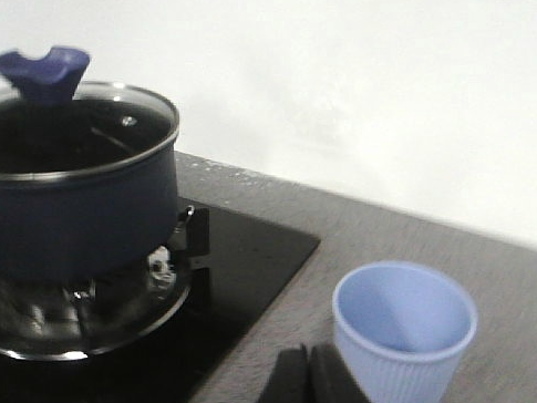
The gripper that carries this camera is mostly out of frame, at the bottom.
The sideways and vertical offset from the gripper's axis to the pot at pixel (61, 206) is 15.0cm left and 2.6cm down.
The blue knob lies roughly 31.9cm from the fingertips.
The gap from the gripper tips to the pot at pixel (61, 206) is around 26.2cm.
